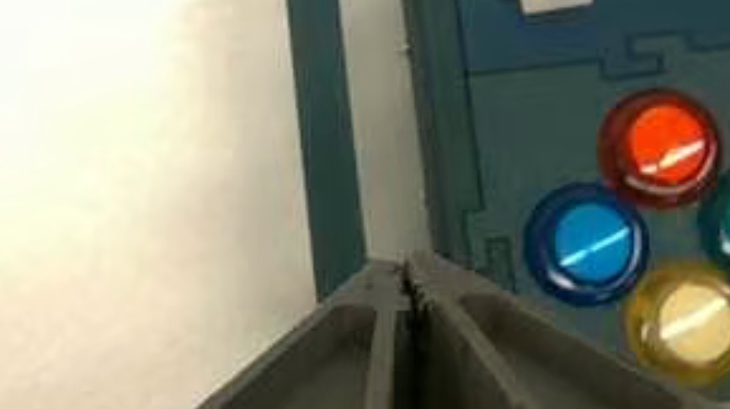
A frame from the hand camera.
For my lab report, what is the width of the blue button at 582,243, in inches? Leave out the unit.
1.2

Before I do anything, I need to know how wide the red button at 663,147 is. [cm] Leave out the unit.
3.0

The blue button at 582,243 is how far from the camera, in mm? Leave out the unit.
284

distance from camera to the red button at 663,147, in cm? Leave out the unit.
28.8

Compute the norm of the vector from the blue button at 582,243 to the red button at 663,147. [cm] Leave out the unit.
3.4

